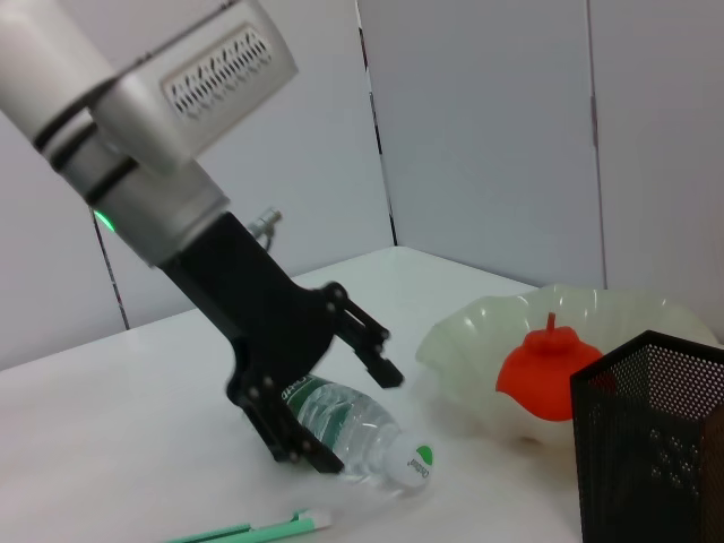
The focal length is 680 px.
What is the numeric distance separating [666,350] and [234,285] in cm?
24.4

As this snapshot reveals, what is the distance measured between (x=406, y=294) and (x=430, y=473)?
0.373m

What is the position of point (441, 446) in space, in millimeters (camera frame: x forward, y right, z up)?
(518, 54, -131)

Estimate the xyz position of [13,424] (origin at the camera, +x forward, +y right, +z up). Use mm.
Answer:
(678, -349, -149)

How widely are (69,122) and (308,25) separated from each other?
65.4 cm

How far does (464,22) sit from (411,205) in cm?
28.9

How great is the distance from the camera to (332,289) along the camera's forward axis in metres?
0.410

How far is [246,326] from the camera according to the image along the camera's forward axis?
0.374 metres

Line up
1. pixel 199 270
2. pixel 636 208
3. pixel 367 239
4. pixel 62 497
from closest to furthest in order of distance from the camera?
pixel 199 270 < pixel 62 497 < pixel 636 208 < pixel 367 239

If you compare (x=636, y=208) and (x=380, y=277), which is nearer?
(x=636, y=208)

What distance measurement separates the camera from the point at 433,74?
846mm

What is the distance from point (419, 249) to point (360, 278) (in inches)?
4.74

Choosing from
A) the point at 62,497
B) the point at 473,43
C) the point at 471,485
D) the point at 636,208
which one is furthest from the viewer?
the point at 473,43

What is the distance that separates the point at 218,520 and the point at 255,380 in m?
0.157

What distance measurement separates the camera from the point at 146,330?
0.878 m

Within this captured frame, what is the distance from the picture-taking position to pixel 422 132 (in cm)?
90.5

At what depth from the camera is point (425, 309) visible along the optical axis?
788 millimetres

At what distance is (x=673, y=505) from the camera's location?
0.331 metres

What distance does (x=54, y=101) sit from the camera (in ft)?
1.061

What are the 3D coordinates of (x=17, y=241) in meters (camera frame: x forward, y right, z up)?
(0.828, -0.421, 0.038)

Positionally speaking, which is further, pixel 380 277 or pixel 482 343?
pixel 380 277

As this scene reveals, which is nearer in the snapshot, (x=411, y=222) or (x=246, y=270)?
(x=246, y=270)

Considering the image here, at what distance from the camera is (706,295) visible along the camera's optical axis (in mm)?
604
